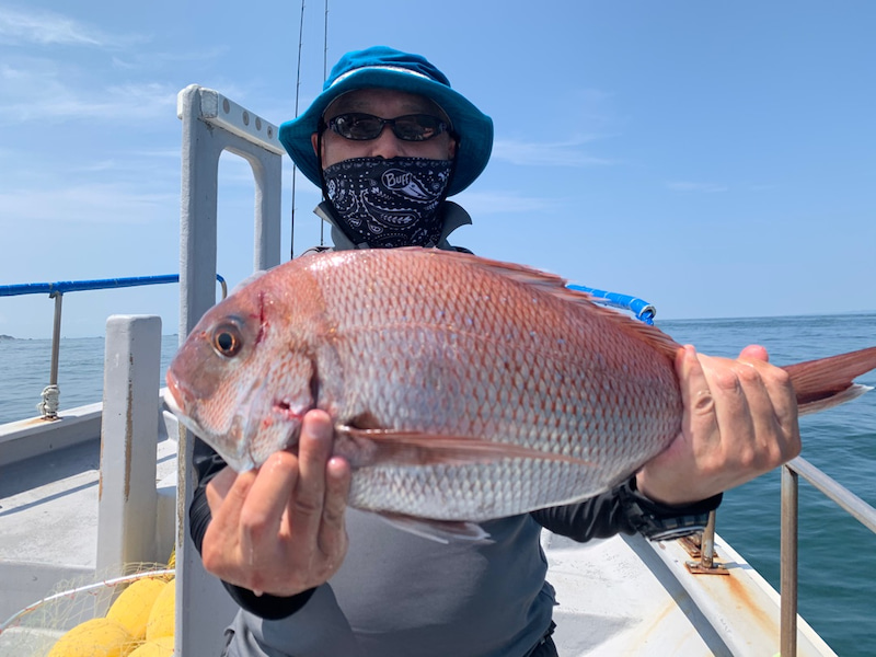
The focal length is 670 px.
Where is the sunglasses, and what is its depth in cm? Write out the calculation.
Position in the image: (398, 125)
Edge pixels: (324, 124), (448, 127)
Apparent size = √((448 − 324)² + (127 − 124)²) = 124 px
True size ≈ 14.5 cm
Distance from the camera = focal length × true size ÷ apparent size = 670 × 14.5 ÷ 124 = 78.3 cm
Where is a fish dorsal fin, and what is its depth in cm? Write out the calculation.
Position in the image: (568, 298)
Edge pixels: (400, 250), (680, 346)
Apparent size = √((680 − 400)² + (346 − 250)²) = 296 px
True size ≈ 26.5 cm
Distance from the camera = focal length × true size ÷ apparent size = 670 × 26.5 ÷ 296 = 60.0 cm
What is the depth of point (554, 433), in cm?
53.8
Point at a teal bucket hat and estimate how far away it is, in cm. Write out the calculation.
Position in the image: (398, 79)
Edge pixels: (284, 123), (492, 120)
Apparent size = √((492 − 284)² + (123 − 120)²) = 208 px
True size ≈ 25.1 cm
Distance from the camera = focal length × true size ÷ apparent size = 670 × 25.1 ÷ 208 = 80.9 cm
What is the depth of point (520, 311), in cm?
56.5
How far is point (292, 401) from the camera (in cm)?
51.8
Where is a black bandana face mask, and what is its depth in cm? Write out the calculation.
Position in the image: (389, 199)
Edge pixels: (326, 196), (440, 203)
Apparent size = √((440 − 326)² + (203 − 196)²) = 114 px
True size ≈ 13.5 cm
Distance from the camera = focal length × true size ÷ apparent size = 670 × 13.5 ÷ 114 = 79.3 cm
